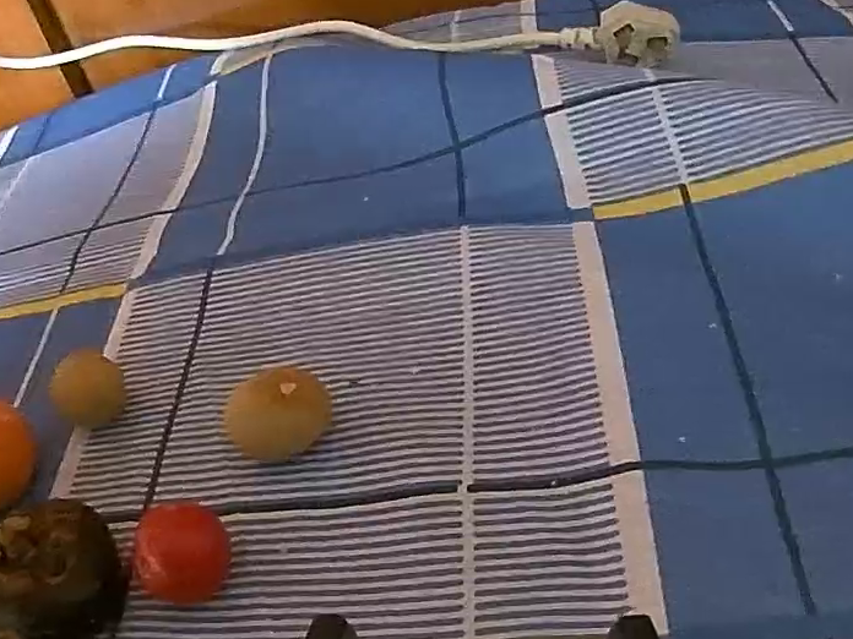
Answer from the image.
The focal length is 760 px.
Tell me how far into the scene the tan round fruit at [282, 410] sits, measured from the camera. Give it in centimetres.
19.3 centimetres

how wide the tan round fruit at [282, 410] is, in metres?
0.028 metres

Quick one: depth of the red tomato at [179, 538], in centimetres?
16.9 centimetres

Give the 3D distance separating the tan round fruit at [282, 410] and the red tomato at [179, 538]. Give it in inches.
1.7 inches

